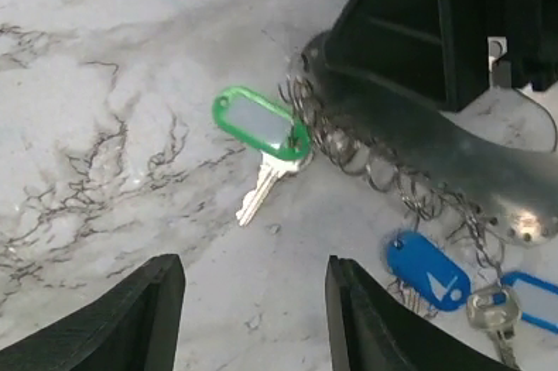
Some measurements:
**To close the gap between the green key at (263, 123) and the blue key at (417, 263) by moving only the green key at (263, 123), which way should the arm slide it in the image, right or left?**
Right

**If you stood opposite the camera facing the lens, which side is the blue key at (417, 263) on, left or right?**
Left

